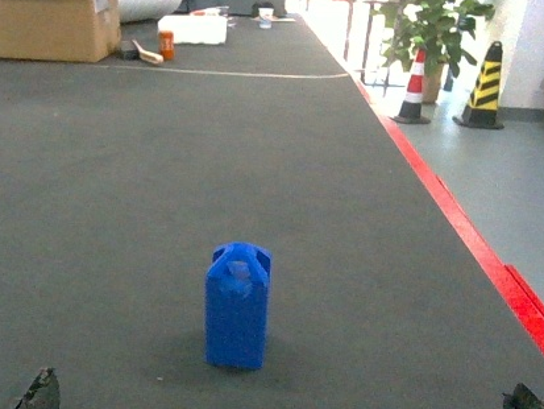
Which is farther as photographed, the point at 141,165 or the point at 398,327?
the point at 141,165

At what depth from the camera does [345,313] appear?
0.477 m

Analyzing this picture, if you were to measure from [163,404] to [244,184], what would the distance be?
1.406 feet

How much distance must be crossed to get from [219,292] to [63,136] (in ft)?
2.141

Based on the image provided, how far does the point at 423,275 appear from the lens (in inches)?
21.69

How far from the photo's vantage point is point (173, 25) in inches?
74.75

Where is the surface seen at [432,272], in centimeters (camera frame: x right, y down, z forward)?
(16.6, 7.1, 55.5)

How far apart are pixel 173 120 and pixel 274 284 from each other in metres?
0.585

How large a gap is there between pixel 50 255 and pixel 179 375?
23.7cm

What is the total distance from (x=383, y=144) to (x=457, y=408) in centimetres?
59.6

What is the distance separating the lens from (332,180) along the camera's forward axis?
2.550 ft

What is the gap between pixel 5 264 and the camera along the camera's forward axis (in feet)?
1.699

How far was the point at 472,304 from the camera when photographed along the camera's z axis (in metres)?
0.506

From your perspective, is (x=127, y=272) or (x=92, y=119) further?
(x=92, y=119)

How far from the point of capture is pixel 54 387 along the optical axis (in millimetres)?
106

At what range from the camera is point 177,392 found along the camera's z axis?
370mm

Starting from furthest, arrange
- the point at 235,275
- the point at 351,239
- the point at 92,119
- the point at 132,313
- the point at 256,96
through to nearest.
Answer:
the point at 256,96 → the point at 92,119 → the point at 351,239 → the point at 132,313 → the point at 235,275

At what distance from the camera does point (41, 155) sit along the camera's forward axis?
82.2 cm

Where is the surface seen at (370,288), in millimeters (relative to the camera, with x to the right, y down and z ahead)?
(96, 82, 520)

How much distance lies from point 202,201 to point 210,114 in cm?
41.1

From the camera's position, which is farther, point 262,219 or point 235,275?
point 262,219

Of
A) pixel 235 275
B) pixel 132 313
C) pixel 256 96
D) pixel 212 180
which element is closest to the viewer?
pixel 235 275

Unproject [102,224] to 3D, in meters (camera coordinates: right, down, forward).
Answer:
(-0.200, 0.024, 0.611)
